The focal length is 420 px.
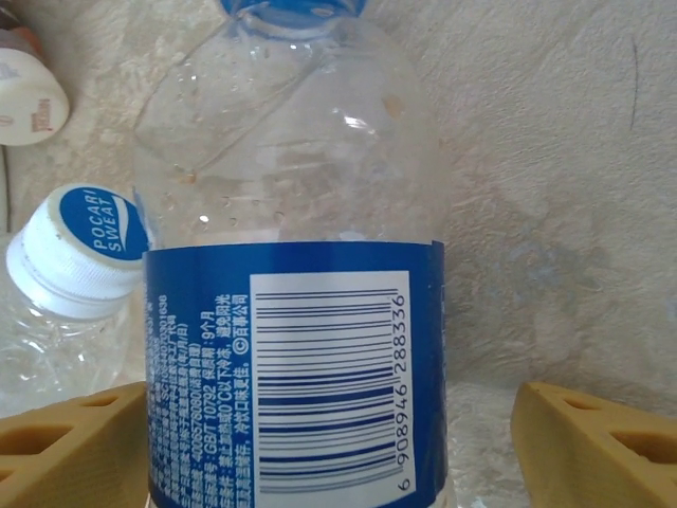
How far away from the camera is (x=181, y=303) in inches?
2.42

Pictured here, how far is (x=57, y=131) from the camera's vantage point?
169 mm

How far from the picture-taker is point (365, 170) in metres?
0.112

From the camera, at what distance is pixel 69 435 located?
0.221 ft

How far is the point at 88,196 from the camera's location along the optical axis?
0.106 m

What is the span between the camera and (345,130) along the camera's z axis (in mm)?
113

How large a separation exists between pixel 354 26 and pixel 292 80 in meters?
0.022

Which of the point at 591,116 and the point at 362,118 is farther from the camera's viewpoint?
the point at 362,118

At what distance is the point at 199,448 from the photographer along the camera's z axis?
6.0cm

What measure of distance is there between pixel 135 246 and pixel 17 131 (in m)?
0.092

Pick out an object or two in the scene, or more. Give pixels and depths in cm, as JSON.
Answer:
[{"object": "blue label", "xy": [291, 350], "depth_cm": 5.3}]

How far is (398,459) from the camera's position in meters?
0.057

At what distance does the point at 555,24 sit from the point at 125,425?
0.399 ft

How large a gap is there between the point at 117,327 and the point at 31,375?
0.206 feet

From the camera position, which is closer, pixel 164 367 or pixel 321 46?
pixel 164 367

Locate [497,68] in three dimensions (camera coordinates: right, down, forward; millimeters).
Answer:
(38, -43, 97)

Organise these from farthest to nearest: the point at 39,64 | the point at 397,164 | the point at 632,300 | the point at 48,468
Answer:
the point at 39,64 → the point at 397,164 → the point at 632,300 → the point at 48,468

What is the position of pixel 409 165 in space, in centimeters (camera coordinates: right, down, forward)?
(1.9, -2.2, 10.5)
